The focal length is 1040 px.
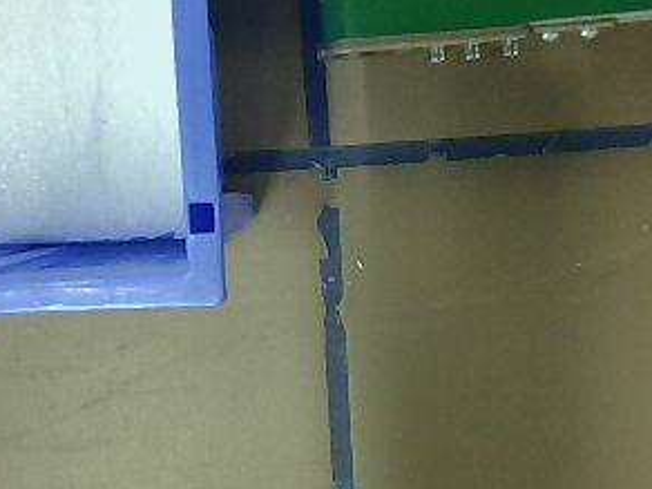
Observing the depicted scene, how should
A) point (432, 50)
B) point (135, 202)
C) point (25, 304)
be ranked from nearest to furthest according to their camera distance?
point (25, 304), point (432, 50), point (135, 202)

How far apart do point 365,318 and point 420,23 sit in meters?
0.145

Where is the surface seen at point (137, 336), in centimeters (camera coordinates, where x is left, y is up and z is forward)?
(8.9, -4.3, 48.7)

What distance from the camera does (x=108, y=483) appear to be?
0.491 metres

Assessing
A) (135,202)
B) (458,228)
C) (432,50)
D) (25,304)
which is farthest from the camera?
(458,228)

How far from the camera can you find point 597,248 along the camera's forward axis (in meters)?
0.483

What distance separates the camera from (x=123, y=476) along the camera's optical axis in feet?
1.611

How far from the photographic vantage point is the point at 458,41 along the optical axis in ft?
1.338

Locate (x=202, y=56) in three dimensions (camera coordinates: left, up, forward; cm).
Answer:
(4.0, 6.1, 34.2)

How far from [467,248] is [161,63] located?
161 millimetres

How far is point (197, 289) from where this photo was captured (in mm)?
343

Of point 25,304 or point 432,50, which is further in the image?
point 432,50

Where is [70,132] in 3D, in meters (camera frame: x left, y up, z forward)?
(0.111, 0.048, 0.450)

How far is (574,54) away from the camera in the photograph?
1.567 ft

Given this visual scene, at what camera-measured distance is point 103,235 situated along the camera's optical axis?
0.451 metres

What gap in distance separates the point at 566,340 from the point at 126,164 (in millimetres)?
217

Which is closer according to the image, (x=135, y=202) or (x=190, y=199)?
(x=190, y=199)

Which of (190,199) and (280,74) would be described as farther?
(280,74)

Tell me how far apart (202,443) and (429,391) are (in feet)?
0.366

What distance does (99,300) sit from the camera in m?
0.342

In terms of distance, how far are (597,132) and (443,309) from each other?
106 mm

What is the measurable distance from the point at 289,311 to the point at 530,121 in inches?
5.54

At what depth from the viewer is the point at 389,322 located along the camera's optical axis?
0.485 metres
